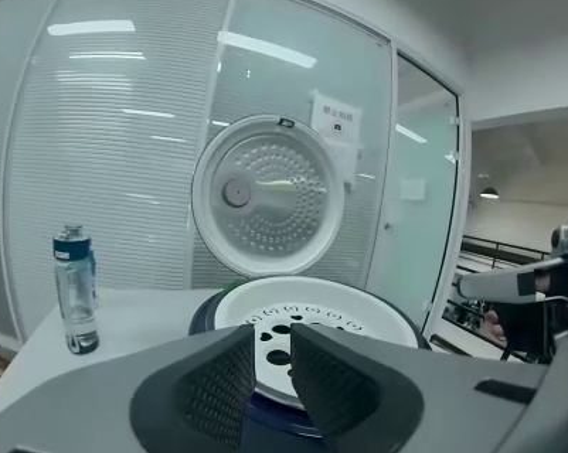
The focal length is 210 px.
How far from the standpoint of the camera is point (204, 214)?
0.965 ft

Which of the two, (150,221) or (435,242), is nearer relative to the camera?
(150,221)

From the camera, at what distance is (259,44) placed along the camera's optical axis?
0.91 meters

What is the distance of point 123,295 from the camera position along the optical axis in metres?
0.56

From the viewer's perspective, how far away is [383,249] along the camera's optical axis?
147.4 cm

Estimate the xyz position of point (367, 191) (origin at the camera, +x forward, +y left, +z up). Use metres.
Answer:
(1.267, -0.514, 0.211)

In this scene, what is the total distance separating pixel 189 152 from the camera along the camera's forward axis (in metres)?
0.90

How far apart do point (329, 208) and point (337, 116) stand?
943 mm

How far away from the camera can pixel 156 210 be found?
885 mm

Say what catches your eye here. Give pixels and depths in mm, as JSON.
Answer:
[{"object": "tray", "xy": [309, 307], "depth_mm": 310}]

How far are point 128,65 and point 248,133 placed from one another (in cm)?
101.2

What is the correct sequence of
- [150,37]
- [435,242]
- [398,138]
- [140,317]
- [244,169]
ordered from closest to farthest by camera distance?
[244,169] < [140,317] < [150,37] < [398,138] < [435,242]

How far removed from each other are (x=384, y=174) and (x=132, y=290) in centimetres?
144.3

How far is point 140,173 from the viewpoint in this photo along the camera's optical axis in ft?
2.75

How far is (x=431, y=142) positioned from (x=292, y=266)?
1.80m

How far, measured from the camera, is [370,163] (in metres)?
1.24

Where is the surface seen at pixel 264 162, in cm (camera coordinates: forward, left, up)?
(33.3, 3.1, 10.4)

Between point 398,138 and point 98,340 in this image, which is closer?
point 98,340
